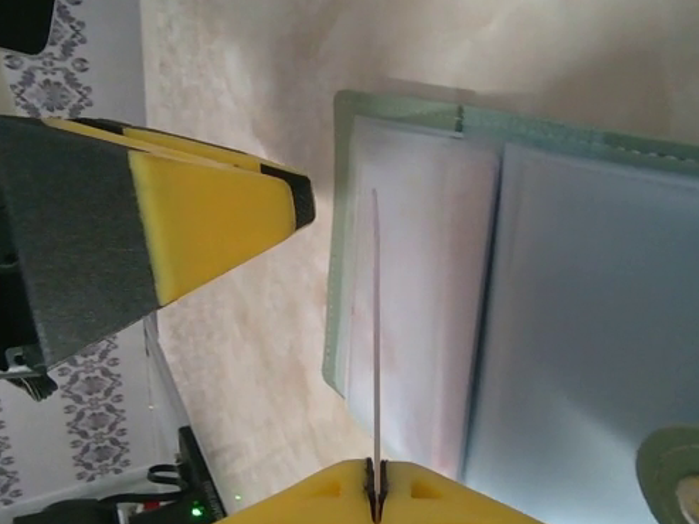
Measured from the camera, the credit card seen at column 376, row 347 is one hundred eighty millimetres away.
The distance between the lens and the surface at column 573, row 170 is one hundred ten millimetres.
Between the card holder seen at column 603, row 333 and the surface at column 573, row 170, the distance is thirty-three millimetres.
